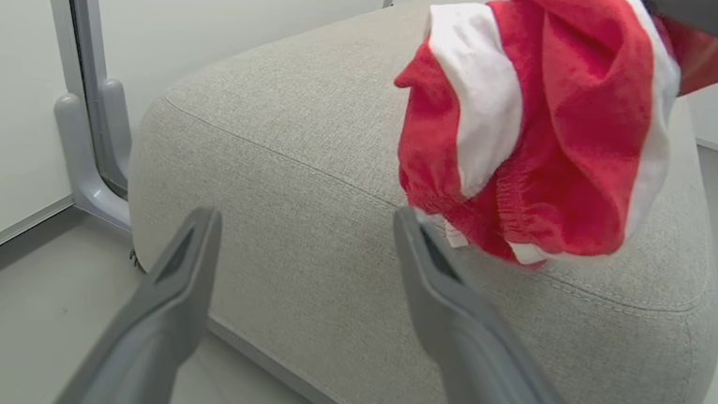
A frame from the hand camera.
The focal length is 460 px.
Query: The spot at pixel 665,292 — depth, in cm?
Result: 31.7
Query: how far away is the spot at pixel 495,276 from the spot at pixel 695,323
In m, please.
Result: 0.131
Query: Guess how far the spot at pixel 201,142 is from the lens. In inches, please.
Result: 16.5
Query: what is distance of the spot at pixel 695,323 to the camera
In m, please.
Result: 0.315
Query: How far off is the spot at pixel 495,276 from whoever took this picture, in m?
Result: 0.325
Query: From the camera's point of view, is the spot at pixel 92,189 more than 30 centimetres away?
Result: yes
